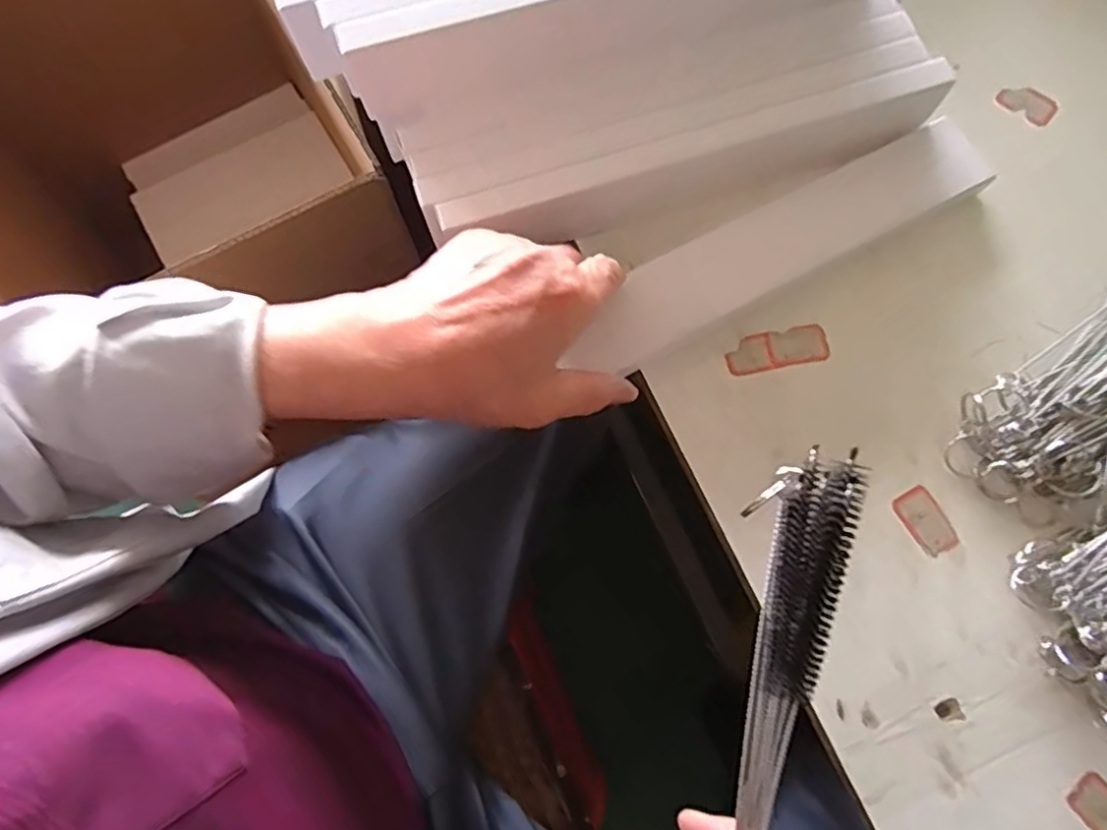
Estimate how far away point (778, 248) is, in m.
0.374
